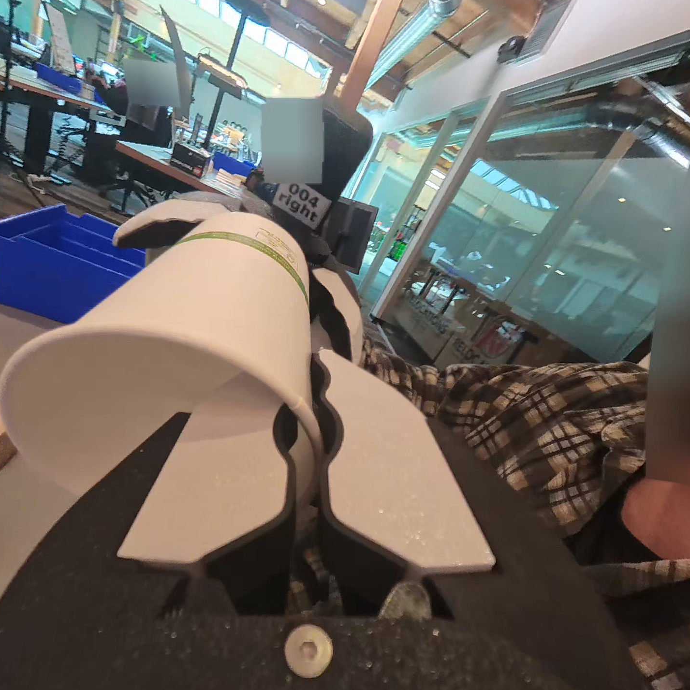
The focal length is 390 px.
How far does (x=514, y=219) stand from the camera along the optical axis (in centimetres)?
356.9

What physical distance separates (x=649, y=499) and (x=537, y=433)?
97 millimetres

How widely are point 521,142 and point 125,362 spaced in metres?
4.53

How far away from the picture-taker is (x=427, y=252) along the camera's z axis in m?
4.47

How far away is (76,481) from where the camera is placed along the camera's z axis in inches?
4.42

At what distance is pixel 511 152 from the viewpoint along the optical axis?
13.102 feet

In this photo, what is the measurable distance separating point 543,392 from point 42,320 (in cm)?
61.2

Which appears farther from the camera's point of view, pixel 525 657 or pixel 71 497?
pixel 71 497

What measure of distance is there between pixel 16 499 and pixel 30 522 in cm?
2.6

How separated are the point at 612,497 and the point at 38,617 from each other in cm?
38.2

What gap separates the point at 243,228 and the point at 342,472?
0.11 m

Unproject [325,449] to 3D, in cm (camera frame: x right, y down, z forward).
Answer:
(-0.6, 2.9, 10.3)

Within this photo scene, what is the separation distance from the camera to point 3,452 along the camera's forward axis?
11.28 inches

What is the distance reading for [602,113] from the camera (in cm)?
335.5

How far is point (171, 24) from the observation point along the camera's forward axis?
200.3cm

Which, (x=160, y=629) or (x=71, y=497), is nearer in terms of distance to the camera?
(x=160, y=629)

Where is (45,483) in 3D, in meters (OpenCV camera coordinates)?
(-0.254, 0.119, 0.297)

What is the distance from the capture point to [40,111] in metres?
3.41

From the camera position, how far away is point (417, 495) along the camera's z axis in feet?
0.24

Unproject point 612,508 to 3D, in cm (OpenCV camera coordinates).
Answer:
(20.9, 13.2, 31.5)
